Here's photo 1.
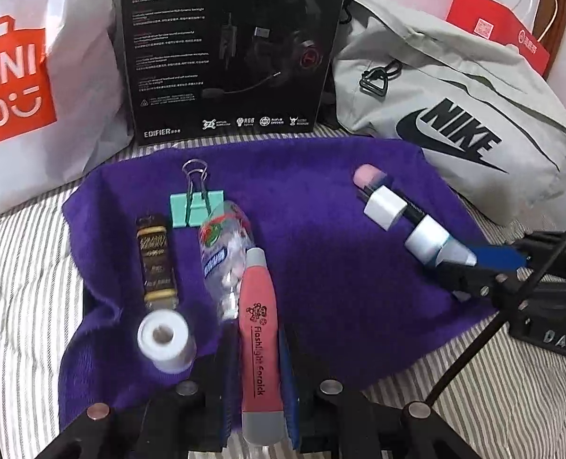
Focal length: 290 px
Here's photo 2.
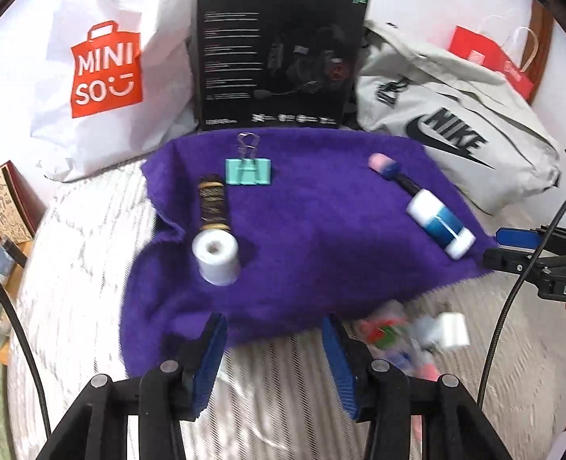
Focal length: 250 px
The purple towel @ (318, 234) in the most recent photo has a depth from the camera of 22cm.
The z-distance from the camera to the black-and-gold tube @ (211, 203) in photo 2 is 22cm.
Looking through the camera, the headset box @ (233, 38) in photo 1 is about 23cm away.
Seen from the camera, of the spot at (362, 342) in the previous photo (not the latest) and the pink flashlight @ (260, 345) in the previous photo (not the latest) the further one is the spot at (362, 342) in the previous photo (not the latest).
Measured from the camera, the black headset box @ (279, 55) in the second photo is 26cm away.
